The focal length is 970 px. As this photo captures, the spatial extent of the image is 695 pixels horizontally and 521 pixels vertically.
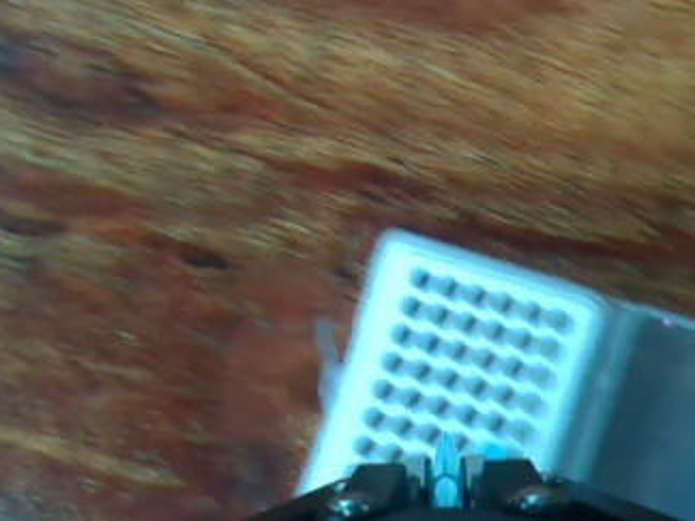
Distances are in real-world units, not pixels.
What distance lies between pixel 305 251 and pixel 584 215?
0.386 ft

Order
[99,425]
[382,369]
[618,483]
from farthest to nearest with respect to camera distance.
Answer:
[99,425] → [618,483] → [382,369]

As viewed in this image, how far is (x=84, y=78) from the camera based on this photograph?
40.8 centimetres

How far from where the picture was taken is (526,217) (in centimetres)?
39.9

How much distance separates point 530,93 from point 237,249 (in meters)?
0.14

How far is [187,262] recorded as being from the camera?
410 mm

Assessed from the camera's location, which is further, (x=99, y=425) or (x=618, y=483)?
(x=99, y=425)

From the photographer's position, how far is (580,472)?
376mm

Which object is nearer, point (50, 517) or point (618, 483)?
point (618, 483)

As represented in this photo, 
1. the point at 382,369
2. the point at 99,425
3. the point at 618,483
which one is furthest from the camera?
the point at 99,425

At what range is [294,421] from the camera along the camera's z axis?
1.347ft

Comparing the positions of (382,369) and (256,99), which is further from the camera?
(256,99)

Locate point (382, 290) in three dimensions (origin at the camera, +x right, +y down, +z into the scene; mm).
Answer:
(13, 11, 351)

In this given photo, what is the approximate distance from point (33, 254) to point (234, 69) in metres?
0.11

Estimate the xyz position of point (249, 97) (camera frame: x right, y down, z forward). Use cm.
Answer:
(-4.0, -6.7, 40.4)

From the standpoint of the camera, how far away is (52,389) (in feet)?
1.37

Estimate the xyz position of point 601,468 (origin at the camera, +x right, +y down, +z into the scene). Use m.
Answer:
(0.102, 0.084, 0.387)

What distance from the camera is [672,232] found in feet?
1.30

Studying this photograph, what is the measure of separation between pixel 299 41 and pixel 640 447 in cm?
21.6

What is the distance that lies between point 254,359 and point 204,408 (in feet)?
0.09

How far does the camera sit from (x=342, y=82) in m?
0.40

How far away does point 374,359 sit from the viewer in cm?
35.1

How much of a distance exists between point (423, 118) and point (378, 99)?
2.0cm
